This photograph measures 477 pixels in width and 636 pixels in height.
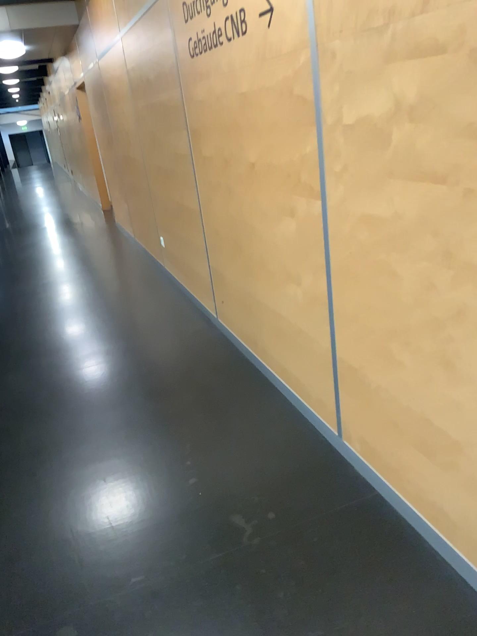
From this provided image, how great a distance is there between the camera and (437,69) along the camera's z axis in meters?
1.22

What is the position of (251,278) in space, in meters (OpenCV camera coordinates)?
(0.07, -0.17, 2.79)

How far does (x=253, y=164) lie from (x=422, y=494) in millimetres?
1515

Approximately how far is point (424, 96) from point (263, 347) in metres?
1.81

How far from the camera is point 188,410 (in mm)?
2729

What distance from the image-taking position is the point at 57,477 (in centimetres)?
232

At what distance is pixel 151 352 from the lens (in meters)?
3.44

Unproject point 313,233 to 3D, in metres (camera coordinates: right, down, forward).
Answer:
(0.29, -0.29, 2.01)

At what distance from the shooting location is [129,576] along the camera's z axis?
1.77 meters

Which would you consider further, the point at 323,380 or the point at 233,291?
the point at 233,291

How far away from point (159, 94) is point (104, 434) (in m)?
2.37

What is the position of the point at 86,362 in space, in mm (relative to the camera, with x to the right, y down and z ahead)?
(-972, 334, 3416)

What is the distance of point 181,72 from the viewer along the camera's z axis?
10.0ft

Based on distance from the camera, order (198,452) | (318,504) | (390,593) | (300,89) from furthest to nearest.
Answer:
1. (198,452)
2. (318,504)
3. (300,89)
4. (390,593)

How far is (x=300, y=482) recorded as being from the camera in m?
2.10

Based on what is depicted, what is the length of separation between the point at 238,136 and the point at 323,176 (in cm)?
77

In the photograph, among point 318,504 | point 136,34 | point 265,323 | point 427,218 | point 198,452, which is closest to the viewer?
point 427,218

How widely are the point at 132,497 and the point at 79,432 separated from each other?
641 mm

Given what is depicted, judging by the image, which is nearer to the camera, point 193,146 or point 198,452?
point 198,452

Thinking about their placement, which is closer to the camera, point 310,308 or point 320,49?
point 320,49

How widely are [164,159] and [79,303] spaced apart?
1460 mm

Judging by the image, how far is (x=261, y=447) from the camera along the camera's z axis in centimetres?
235

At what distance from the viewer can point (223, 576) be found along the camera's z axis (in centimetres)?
172
